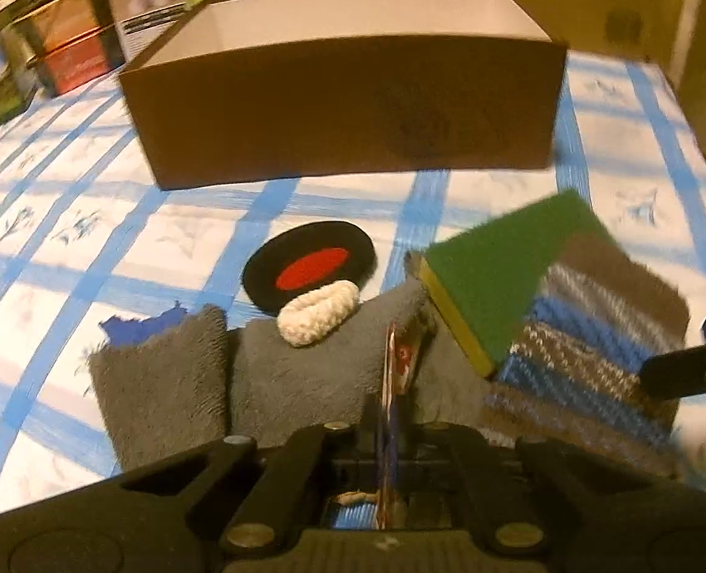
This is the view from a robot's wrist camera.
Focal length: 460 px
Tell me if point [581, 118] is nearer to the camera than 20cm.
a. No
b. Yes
a
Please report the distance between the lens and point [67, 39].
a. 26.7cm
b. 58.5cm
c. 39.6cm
b
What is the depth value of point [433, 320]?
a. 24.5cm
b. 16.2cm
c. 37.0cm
a
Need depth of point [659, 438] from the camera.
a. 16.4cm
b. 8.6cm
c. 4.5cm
a
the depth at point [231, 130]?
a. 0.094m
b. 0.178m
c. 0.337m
c
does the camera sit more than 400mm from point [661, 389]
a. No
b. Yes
a
